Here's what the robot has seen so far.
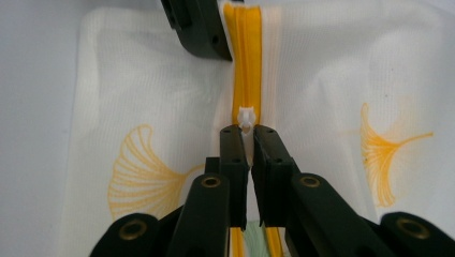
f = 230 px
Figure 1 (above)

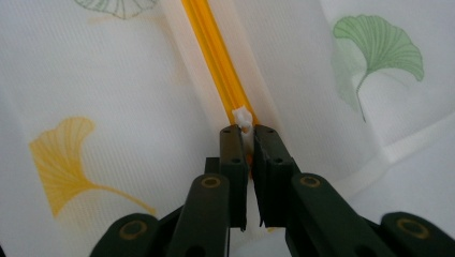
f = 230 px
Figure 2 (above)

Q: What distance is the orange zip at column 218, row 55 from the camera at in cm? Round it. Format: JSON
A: {"result_cm": 12}
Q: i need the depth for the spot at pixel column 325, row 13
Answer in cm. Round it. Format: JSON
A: {"result_cm": 12}
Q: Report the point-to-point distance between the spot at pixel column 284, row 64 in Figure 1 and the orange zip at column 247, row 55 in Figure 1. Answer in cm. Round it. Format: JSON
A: {"result_cm": 2}
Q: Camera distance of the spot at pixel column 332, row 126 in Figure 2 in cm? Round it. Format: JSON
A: {"result_cm": 13}
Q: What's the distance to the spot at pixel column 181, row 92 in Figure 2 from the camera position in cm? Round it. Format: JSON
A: {"result_cm": 12}
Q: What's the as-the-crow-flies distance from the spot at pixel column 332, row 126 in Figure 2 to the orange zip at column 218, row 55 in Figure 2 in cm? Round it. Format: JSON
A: {"result_cm": 7}
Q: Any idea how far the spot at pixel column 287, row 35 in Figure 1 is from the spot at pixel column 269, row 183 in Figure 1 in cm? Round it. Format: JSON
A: {"result_cm": 7}
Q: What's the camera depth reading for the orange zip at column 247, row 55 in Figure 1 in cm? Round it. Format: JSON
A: {"result_cm": 10}
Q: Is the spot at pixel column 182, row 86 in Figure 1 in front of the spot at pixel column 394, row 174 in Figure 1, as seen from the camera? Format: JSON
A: {"result": true}
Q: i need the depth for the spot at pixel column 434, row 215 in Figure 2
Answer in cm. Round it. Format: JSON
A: {"result_cm": 14}
